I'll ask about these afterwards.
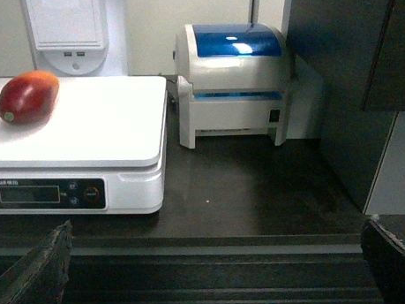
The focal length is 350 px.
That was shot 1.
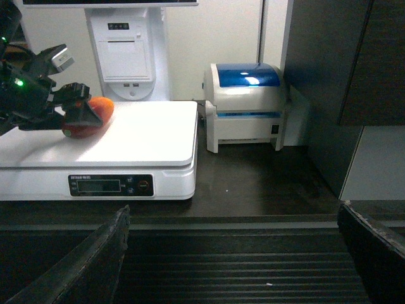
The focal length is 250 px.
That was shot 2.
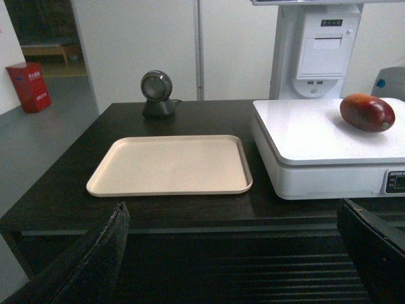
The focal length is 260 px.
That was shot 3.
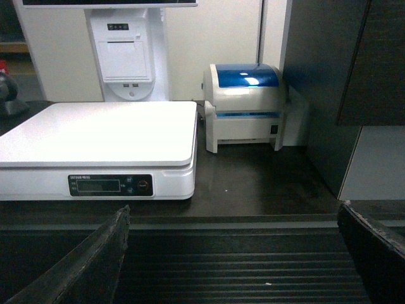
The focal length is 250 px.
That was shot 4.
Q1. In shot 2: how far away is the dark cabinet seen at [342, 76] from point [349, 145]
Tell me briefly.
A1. That's roughly 0.136 m.

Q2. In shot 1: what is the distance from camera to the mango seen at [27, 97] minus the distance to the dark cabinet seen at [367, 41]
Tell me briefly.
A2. The gap is 0.103 m.

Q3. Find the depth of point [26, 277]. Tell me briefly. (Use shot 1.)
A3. Around 0.074 m.

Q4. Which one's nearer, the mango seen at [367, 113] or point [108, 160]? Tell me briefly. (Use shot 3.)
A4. The closer one is the mango seen at [367, 113].

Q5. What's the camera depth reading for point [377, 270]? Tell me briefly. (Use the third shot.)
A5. 0.079 m.

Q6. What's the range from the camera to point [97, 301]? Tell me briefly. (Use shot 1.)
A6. I'd estimate 0.431 m.

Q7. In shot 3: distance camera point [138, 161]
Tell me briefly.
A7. Looks like 0.547 m.

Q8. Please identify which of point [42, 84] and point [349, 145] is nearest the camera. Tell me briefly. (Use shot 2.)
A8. point [42, 84]

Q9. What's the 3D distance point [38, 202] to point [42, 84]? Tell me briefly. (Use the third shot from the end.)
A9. Straight line: 0.200 m.

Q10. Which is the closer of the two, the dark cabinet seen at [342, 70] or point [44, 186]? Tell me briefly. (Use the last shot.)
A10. That would be the dark cabinet seen at [342, 70].

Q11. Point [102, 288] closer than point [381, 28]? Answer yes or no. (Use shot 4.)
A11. Yes

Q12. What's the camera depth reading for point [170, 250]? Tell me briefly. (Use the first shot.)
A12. It's 0.404 m away.

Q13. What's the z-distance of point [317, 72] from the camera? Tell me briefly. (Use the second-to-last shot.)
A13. I'd say 0.617 m.

